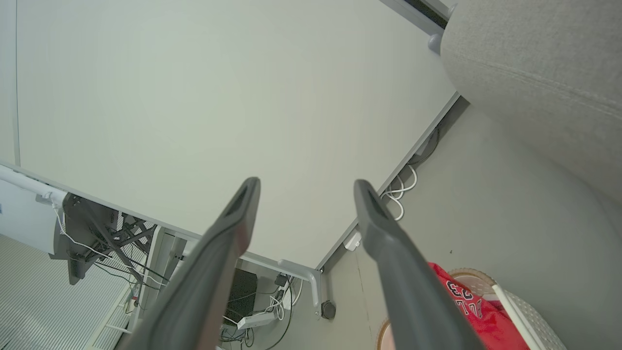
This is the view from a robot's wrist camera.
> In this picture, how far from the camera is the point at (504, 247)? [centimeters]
Approximately 48.0 centimeters.
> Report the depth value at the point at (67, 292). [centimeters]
Approximately 163.0 centimeters.
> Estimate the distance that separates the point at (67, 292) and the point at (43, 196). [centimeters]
Approximately 130.3 centimeters.
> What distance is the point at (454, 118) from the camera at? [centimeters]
Approximately 75.8 centimeters.
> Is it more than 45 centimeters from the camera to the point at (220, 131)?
Yes.
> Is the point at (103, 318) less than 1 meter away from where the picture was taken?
No.
